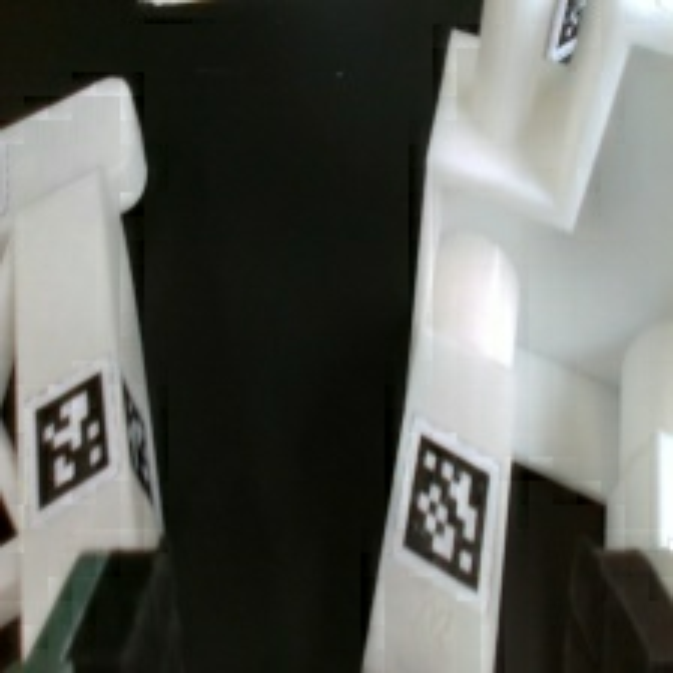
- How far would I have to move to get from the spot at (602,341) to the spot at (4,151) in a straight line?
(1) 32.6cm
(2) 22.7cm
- (2)
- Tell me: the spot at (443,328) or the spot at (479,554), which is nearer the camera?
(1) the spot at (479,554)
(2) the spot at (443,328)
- (1)
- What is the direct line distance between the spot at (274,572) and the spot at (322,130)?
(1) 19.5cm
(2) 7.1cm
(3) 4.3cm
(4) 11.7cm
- (4)
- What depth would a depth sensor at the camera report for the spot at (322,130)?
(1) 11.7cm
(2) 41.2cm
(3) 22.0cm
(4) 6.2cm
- (3)
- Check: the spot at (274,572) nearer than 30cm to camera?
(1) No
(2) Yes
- (2)
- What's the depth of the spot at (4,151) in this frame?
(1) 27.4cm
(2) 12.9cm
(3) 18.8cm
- (3)
